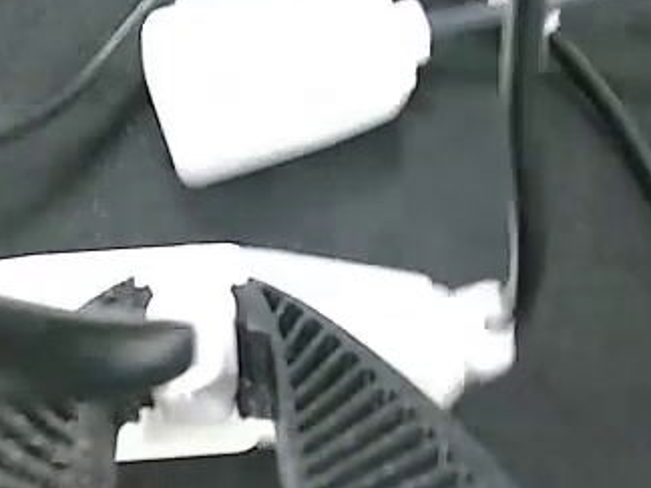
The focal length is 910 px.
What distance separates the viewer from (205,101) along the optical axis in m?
0.161

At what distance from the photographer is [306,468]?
0.097 m

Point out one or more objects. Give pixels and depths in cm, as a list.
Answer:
- flat white connector [400, 312]: 14.8 cm

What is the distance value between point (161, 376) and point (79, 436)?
0.017 m

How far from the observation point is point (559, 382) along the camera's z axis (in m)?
0.183

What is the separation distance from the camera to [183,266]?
0.133m

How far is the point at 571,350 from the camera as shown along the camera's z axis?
0.185 meters

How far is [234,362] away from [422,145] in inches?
3.20

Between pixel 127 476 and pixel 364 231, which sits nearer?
pixel 127 476

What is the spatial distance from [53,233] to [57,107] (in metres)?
0.026

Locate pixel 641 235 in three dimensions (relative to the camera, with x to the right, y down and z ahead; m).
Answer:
(0.065, -0.002, 0.195)

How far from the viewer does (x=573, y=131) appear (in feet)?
0.651

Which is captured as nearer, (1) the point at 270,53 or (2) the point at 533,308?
(1) the point at 270,53

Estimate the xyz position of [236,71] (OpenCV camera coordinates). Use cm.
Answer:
(-1.6, -3.1, 16.0)

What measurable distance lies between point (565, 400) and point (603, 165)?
0.167ft

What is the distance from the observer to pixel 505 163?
0.635 ft

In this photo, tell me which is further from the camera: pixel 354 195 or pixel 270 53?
pixel 354 195

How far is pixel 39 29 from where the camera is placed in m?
0.181
